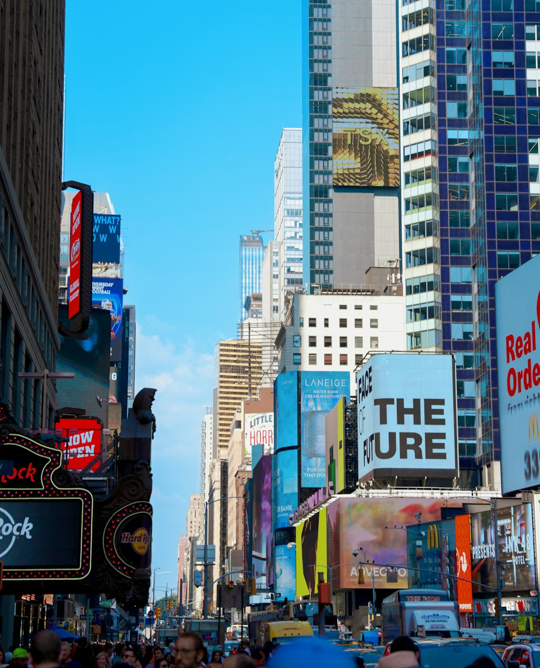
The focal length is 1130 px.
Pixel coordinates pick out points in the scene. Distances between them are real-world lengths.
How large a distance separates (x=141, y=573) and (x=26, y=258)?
86.6 ft

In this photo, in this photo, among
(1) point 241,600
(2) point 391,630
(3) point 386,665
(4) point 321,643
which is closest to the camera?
(4) point 321,643

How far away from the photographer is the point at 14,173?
41.5 m

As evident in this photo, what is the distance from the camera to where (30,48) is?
46.9 meters

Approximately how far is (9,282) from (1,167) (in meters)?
4.60

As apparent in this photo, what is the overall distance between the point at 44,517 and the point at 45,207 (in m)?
36.5

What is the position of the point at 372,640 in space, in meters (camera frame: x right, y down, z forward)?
(5.82, 17.31, 63.78)

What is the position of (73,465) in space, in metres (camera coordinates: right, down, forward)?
(-10.67, 7.14, 61.34)

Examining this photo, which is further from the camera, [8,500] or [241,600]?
[241,600]

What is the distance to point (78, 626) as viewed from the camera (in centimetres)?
7738

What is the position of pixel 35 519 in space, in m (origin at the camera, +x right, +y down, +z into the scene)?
(-4.27, 3.38, 20.55)

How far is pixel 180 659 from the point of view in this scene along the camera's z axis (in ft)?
26.7

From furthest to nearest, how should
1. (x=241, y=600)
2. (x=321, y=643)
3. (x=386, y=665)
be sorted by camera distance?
(x=241, y=600)
(x=386, y=665)
(x=321, y=643)

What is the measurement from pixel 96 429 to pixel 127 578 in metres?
41.4

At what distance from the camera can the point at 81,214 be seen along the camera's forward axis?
55562 millimetres

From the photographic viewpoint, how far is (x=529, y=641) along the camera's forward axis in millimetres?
33625

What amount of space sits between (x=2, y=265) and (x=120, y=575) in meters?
18.4

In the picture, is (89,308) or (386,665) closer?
(386,665)

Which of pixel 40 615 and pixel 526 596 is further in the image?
pixel 526 596

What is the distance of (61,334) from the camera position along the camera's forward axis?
66938mm

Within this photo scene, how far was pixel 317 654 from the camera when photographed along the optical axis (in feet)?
21.3

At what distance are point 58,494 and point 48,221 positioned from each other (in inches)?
1516

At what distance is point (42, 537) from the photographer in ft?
67.1
